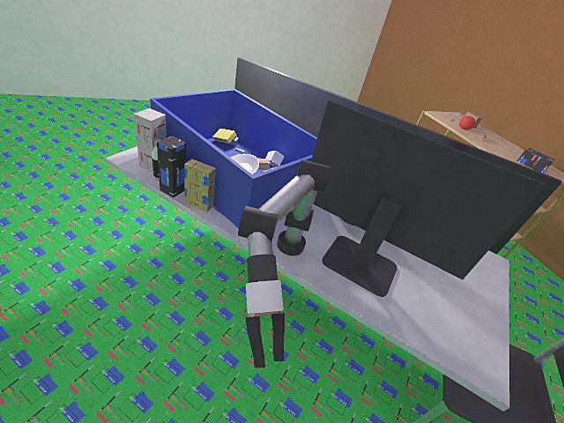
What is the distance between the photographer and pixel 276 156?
1262 millimetres

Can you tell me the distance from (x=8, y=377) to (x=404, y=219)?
174.6 centimetres

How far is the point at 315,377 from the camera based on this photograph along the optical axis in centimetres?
159.7

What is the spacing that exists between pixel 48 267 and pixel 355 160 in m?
1.867

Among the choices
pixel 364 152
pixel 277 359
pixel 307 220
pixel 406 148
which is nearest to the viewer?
pixel 277 359

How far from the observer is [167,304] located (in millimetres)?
1754

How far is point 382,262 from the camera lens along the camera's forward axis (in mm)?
1031

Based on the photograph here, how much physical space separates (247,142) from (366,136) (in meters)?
0.780

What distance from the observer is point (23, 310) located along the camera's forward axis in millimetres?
1578

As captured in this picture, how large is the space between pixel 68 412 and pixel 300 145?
1460 mm

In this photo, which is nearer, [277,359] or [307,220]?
[277,359]

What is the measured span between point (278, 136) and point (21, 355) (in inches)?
60.22

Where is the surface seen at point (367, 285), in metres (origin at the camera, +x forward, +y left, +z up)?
(0.938, -0.256, -0.224)

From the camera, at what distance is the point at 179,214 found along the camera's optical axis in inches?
91.78

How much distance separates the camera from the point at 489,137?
1846 millimetres

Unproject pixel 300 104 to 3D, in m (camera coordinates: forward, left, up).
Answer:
(1.532, -0.089, 0.526)

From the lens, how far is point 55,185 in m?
2.321

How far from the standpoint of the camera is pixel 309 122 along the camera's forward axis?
1.550m

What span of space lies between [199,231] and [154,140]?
1232 mm

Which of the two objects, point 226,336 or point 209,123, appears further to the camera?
point 226,336

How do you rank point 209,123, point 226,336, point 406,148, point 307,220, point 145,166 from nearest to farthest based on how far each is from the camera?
point 406,148
point 307,220
point 145,166
point 209,123
point 226,336

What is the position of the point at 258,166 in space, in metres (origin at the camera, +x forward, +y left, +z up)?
(1.230, 0.092, 0.176)

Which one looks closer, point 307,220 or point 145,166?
point 307,220
